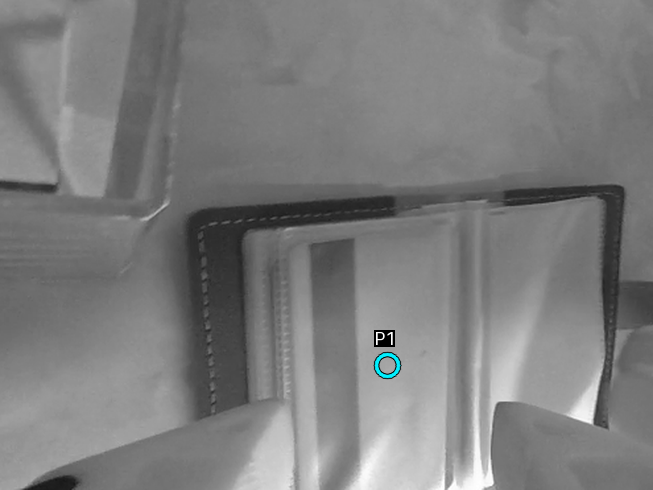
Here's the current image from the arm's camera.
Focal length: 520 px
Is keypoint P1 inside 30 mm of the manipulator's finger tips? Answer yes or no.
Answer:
No.
